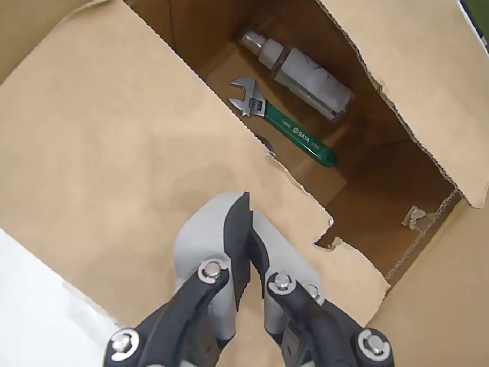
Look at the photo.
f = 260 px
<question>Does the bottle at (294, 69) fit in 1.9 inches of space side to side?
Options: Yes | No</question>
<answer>Yes</answer>
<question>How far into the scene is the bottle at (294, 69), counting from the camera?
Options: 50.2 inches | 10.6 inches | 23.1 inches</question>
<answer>10.6 inches</answer>
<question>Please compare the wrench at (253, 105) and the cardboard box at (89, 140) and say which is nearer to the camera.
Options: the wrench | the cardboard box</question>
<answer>the cardboard box</answer>
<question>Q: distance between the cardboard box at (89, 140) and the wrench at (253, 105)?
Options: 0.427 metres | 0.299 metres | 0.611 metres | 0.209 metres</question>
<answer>0.209 metres</answer>
